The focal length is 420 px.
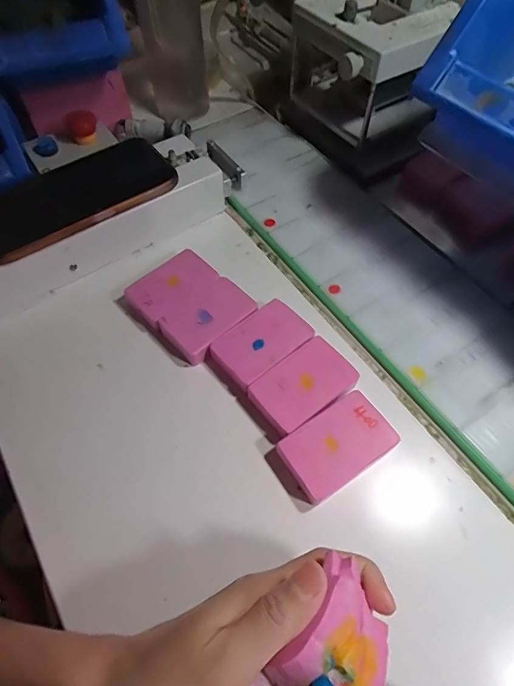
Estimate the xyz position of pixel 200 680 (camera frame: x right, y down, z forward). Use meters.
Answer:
(-0.021, 0.126, 0.159)

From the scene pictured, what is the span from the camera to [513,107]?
24.9 centimetres

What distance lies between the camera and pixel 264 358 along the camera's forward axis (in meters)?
0.308

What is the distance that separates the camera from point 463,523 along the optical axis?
2.150 feet

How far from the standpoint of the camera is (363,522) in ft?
2.335

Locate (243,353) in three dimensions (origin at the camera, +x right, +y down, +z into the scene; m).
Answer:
(-0.010, 0.007, 0.311)

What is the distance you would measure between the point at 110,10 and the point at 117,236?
7.53 inches

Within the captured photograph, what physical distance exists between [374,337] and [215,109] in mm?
377

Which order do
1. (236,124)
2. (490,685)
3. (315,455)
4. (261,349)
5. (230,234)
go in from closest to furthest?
(315,455)
(261,349)
(230,234)
(236,124)
(490,685)

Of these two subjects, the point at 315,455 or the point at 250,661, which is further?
the point at 315,455

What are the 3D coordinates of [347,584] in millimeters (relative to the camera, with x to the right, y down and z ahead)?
(39, 105, 185)

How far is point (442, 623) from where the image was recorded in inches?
25.26

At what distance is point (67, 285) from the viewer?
0.368 metres

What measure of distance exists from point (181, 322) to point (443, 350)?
20.1cm

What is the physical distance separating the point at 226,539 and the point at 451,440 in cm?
16.7

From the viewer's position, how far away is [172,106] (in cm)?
50.7

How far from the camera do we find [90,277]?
14.75 inches

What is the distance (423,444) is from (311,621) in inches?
22.15

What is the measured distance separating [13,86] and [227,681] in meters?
0.450

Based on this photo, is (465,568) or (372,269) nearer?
(372,269)

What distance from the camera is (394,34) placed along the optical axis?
36.8cm

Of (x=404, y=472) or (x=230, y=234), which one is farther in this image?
(x=404, y=472)

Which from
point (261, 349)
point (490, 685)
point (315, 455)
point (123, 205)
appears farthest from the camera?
point (490, 685)
